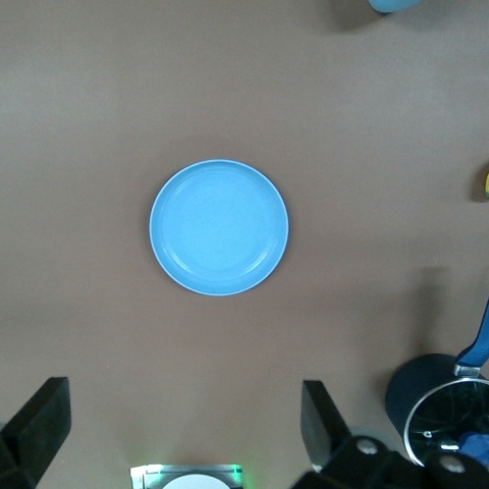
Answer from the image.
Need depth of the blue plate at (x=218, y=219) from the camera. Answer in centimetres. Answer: 58.0
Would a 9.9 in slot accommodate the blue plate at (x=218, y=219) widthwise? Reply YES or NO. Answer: YES
